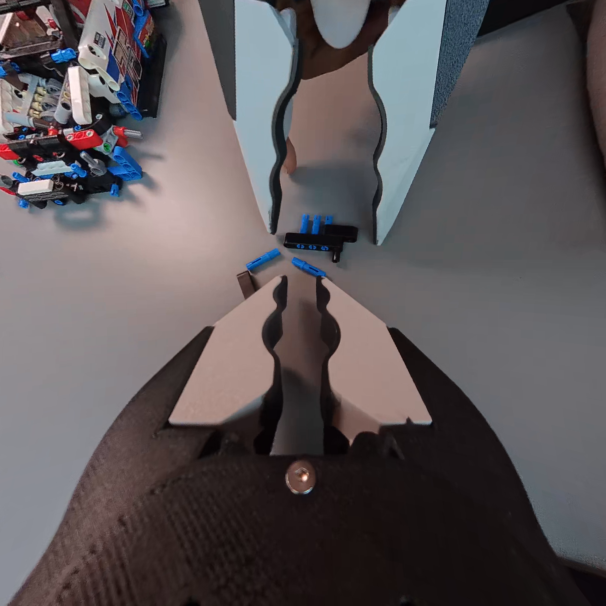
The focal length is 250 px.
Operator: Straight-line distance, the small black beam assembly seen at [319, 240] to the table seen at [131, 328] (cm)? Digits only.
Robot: 14
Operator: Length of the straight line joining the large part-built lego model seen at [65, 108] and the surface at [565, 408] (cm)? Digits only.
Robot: 37
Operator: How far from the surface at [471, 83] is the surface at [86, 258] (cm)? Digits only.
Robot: 32
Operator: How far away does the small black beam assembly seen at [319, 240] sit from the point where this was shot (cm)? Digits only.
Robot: 16
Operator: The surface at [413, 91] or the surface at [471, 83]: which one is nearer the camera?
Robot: surface at [413, 91]
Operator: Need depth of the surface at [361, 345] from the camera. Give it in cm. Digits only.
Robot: 9
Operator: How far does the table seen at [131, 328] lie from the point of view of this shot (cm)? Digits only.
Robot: 17
